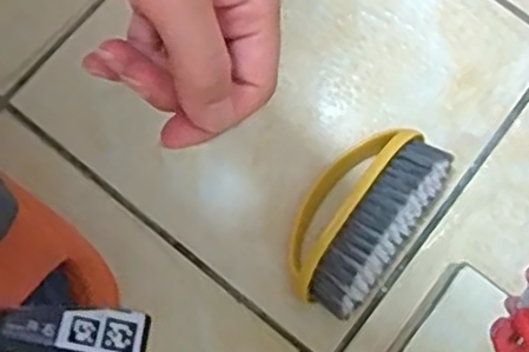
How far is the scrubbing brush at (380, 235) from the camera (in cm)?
50.7
